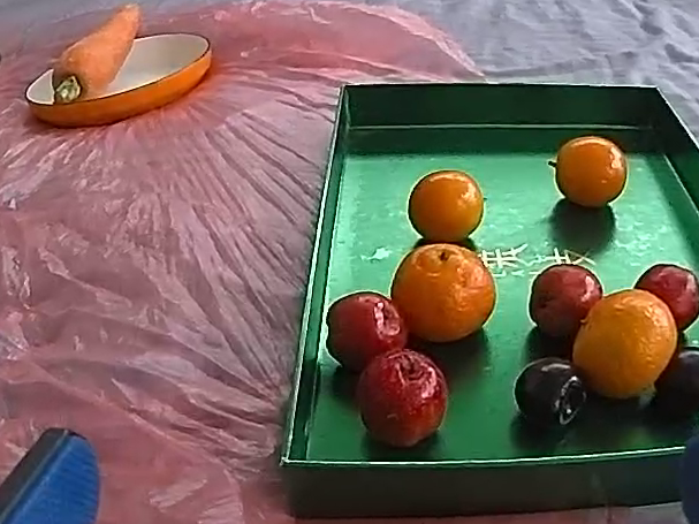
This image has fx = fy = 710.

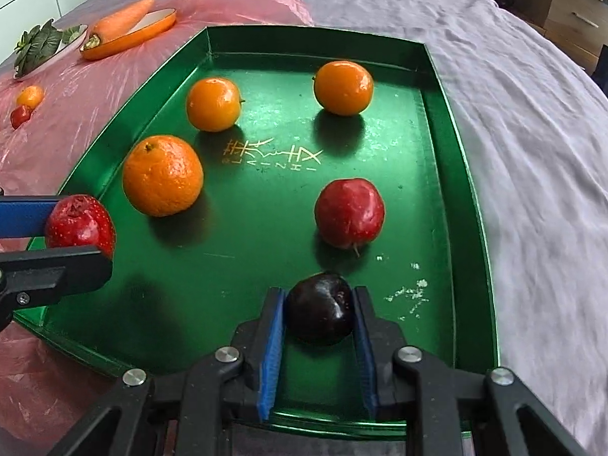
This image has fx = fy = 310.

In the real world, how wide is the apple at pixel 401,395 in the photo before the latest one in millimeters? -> ~35 millimeters.
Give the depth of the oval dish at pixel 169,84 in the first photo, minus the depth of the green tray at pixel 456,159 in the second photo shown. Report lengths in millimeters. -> 383 millimeters.
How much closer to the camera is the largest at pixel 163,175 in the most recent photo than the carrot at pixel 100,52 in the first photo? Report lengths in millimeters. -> 430 millimeters.
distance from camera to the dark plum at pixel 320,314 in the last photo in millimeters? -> ~107 millimeters.
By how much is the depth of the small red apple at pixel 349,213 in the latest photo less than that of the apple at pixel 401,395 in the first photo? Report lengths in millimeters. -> 123 millimeters.
